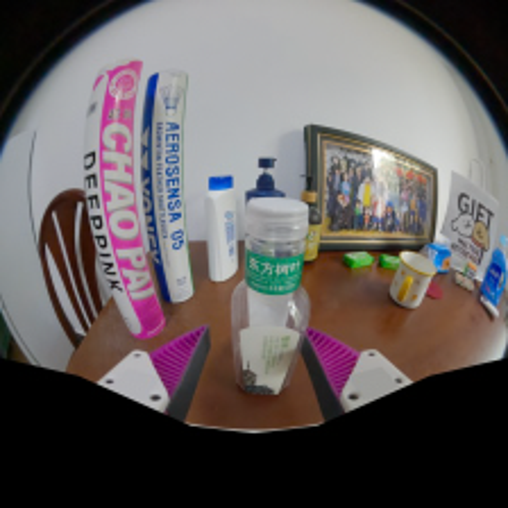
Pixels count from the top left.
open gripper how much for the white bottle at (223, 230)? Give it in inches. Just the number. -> 2.0
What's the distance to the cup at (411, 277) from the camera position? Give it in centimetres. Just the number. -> 26.7
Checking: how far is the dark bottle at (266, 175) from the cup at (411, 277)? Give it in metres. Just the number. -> 0.338
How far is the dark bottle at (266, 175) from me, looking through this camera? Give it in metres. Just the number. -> 0.369
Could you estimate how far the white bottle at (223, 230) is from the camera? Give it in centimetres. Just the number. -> 35.0
